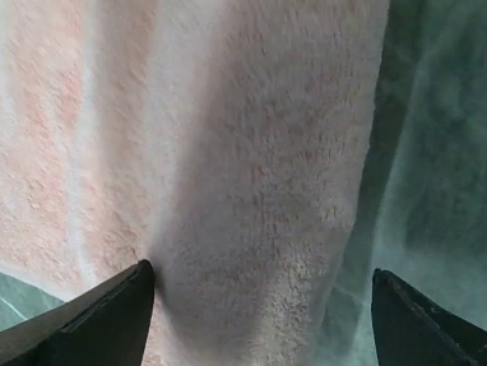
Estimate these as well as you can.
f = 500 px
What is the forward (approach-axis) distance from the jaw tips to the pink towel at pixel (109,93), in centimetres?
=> 5.1 centimetres
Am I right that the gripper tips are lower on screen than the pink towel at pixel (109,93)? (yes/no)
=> yes
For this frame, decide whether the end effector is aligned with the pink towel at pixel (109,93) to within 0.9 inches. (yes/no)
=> no
